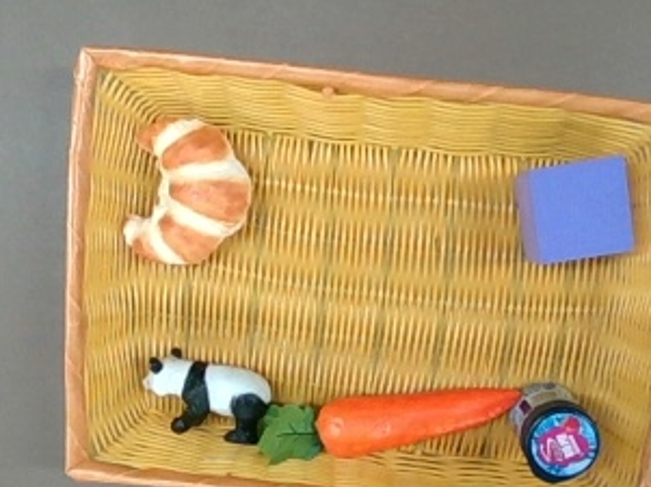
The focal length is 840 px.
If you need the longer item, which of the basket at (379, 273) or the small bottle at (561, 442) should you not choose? the small bottle
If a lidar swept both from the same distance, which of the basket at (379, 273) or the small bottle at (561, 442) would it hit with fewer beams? the small bottle
